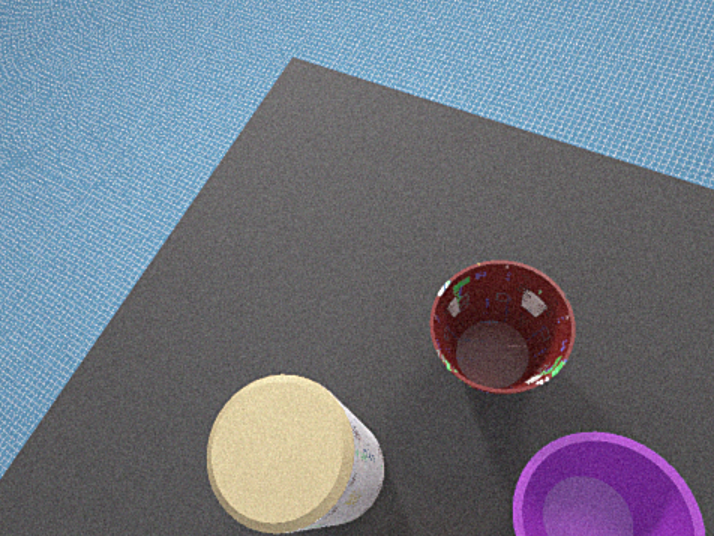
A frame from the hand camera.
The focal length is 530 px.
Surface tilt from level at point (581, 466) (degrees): 57°
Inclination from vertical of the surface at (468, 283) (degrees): 10°
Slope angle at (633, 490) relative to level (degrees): 57°
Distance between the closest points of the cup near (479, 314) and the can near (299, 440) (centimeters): 5 cm
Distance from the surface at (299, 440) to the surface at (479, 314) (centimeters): 17 cm
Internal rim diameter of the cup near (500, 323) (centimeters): 7 cm
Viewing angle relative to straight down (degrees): 26°
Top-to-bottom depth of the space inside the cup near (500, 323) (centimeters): 6 cm
